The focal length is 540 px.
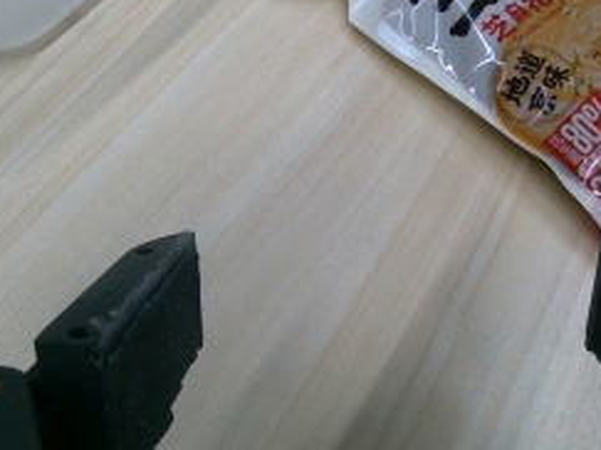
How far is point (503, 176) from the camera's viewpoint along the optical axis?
0.16 metres

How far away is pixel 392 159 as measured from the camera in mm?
159

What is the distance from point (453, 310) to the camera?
13.9 cm

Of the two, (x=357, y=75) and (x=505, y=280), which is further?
(x=357, y=75)

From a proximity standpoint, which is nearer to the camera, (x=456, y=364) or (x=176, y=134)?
(x=456, y=364)

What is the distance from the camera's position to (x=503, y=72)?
15.5 centimetres

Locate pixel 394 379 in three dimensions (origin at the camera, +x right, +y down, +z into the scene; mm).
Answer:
(24, 39, 132)

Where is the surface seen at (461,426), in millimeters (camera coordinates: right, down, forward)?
(39, 49, 127)

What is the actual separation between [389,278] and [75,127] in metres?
0.10

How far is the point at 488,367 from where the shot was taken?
0.13 metres

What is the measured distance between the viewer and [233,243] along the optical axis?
0.482ft

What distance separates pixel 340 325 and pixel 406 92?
0.259 ft

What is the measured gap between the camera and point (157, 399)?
7.6 cm

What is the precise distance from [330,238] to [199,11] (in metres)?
0.09

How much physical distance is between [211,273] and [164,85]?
6.3 centimetres

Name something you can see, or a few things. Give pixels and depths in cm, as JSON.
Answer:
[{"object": "spouted pouch", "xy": [579, 72], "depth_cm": 15.0}]

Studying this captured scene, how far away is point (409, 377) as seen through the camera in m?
0.13
